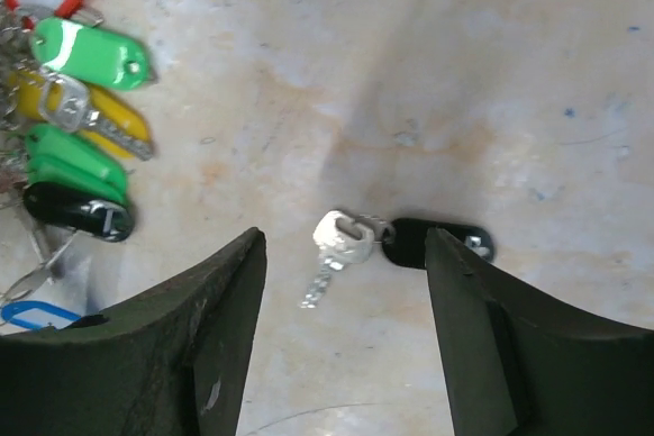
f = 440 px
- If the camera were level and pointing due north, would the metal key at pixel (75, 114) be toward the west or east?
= west
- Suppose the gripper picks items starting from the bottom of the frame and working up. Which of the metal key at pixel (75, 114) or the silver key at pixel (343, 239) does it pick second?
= the metal key
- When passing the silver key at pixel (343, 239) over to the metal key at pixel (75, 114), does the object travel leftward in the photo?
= yes
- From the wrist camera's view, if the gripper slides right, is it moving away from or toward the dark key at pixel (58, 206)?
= away from
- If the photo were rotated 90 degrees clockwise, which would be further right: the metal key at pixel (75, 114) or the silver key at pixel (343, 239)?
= the metal key
